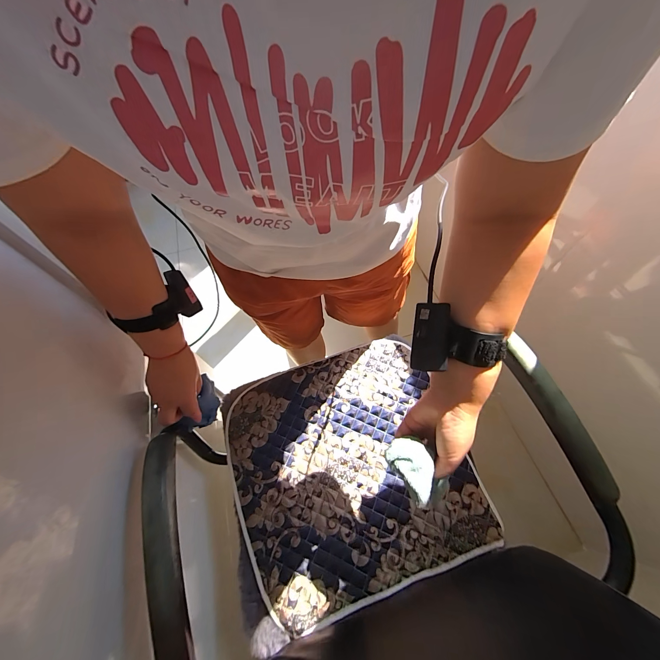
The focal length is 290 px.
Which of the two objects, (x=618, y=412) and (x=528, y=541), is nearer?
(x=528, y=541)

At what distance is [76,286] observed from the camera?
0.385 metres

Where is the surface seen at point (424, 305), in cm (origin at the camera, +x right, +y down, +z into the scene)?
(9.8, -2.6, 29.7)

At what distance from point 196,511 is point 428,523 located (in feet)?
1.459

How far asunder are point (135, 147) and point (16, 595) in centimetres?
78.0

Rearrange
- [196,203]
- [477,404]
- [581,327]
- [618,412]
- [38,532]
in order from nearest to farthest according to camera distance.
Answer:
[196,203] → [477,404] → [38,532] → [618,412] → [581,327]

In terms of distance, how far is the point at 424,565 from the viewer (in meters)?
0.488

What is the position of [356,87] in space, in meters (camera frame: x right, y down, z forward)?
(0.012, -0.113, 0.135)

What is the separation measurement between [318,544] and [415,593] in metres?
0.177

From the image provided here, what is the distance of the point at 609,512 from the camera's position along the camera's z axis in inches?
14.53

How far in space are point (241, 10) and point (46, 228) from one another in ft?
0.944

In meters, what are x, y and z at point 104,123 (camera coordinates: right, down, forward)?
(-0.118, -0.108, 0.151)

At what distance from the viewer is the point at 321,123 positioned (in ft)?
0.511

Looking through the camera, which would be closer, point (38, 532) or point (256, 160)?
point (256, 160)

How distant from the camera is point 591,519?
824 mm

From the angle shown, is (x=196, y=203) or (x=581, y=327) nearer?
(x=196, y=203)

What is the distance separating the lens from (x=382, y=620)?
18.77 inches

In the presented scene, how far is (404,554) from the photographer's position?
498mm

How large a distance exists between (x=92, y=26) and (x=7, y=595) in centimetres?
81.1

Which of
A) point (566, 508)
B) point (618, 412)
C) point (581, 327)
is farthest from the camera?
point (581, 327)

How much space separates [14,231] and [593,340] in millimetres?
1882

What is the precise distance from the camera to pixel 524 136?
0.213 metres

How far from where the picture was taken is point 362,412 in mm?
612
